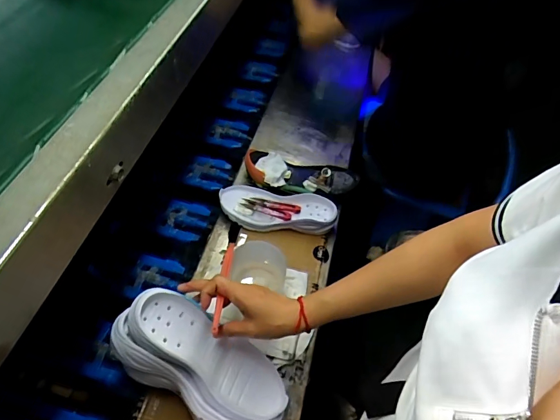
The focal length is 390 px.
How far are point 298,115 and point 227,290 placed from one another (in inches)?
25.37

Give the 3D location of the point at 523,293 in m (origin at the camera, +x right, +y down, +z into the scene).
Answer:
(0.150, 0.051, 0.238)

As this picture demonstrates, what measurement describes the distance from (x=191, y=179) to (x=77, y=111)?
1.683 ft

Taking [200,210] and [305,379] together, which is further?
[200,210]

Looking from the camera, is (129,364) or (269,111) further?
(269,111)

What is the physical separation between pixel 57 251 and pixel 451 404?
330mm

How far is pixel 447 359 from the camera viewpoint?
25.8 cm

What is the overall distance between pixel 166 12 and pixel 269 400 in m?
0.523

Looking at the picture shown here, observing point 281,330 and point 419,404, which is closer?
point 419,404

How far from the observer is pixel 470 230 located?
41.6 cm

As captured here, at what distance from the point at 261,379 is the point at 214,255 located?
27.2cm

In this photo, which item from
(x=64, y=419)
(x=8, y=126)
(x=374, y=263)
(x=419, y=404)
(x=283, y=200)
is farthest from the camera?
(x=283, y=200)

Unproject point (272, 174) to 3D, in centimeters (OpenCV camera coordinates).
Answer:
(-1.5, -7.5, 81.1)

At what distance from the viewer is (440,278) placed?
17.04 inches

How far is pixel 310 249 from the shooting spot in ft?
2.487

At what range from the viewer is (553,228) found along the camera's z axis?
0.779 feet

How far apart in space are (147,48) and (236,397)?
448 millimetres

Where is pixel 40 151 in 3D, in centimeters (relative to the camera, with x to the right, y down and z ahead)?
(-20.9, -5.1, 33.4)

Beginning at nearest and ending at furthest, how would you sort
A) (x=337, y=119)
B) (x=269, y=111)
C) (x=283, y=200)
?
(x=283, y=200) → (x=269, y=111) → (x=337, y=119)

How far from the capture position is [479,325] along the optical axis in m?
0.251

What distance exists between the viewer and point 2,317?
30.4cm

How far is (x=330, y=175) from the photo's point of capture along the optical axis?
0.834 meters

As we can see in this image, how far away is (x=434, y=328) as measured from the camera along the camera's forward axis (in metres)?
0.278
